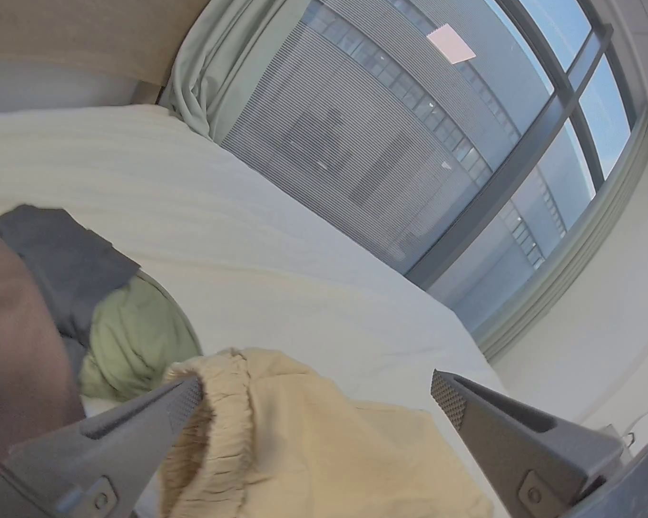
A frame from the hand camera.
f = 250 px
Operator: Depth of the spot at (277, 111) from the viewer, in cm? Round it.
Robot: Roughly 98 cm.
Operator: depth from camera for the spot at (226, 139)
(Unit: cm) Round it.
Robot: Roughly 100 cm.
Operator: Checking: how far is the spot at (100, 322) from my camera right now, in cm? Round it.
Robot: Roughly 14 cm.
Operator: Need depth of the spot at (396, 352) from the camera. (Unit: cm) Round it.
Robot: Roughly 52 cm.
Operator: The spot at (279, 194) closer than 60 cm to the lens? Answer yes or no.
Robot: No.
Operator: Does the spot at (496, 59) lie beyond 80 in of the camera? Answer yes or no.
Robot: No.
